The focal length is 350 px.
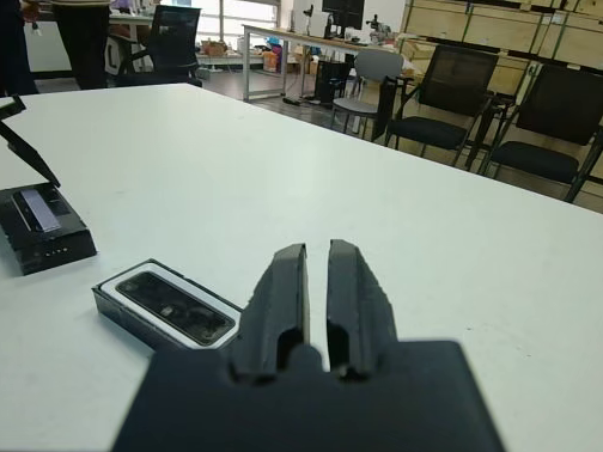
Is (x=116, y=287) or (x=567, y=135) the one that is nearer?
(x=116, y=287)

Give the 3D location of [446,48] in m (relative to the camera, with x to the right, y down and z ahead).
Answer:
(0.906, -1.098, 2.310)

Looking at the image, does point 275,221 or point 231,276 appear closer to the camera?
point 231,276

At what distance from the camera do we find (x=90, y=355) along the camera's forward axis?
0.220 metres

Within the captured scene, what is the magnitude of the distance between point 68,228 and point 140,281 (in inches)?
3.72

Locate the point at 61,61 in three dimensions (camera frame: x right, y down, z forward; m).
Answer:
(-2.257, -1.538, 3.581)

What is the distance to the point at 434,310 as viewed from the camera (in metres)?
0.291

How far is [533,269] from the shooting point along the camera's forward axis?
36.3 cm

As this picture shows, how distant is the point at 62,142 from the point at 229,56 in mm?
4013

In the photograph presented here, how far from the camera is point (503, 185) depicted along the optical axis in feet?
1.866

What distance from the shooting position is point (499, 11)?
225.6cm

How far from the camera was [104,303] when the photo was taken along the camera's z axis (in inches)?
9.52

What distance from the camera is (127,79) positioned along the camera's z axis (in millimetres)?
2200

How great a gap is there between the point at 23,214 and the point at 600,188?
267.9 cm

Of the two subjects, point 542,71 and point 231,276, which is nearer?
point 231,276

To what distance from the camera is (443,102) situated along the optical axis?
2.274 metres

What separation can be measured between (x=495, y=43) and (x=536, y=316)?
255.5cm

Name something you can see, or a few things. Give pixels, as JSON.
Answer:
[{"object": "standing person", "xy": [86, 7]}]
